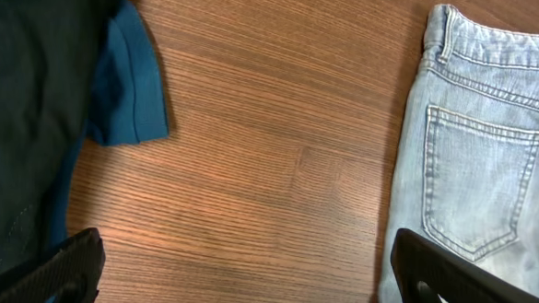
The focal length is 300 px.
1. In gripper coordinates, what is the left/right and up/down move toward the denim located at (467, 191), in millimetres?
206mm right, 96mm down.
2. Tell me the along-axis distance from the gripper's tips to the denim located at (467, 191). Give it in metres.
Approx. 0.159m.
